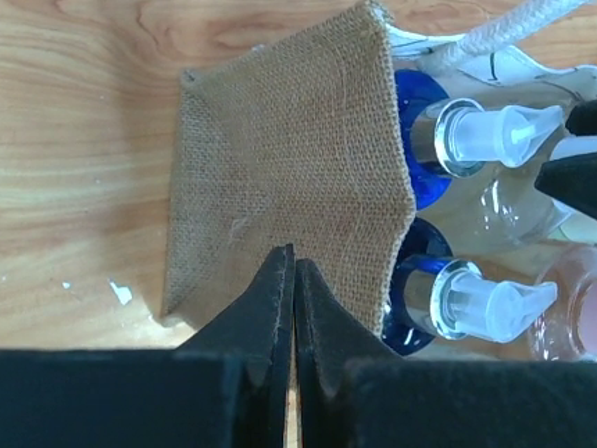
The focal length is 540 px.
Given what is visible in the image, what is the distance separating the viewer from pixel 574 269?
0.219m

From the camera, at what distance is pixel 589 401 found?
0.109 ft

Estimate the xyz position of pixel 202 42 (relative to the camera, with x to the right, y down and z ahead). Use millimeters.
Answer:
(-54, -102, 298)

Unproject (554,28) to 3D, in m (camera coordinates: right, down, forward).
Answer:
(0.228, -0.174, 0.473)

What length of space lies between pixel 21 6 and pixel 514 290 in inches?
9.73

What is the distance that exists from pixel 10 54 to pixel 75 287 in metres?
0.117

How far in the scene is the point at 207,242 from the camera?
28.8 cm

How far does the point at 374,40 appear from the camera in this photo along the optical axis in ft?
0.559

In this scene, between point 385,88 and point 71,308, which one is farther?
point 71,308

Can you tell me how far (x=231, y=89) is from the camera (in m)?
0.255

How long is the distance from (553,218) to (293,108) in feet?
0.396

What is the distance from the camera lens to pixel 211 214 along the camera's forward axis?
286mm

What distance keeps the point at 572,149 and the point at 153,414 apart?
0.691 ft

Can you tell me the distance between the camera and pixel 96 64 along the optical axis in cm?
26.9

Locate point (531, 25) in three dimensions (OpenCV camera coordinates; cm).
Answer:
(7.4, -6.3, 17.0)

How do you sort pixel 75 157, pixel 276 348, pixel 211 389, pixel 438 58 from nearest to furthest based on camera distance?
pixel 211 389 < pixel 276 348 < pixel 438 58 < pixel 75 157

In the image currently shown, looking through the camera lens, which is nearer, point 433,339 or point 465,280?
point 465,280

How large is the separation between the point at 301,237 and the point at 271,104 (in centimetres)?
5.8

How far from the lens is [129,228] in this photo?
286 mm

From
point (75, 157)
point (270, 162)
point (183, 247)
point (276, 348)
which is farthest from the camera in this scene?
point (183, 247)

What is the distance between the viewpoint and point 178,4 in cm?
28.9

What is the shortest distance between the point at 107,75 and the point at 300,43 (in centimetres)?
12.3

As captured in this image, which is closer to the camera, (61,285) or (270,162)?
(270,162)
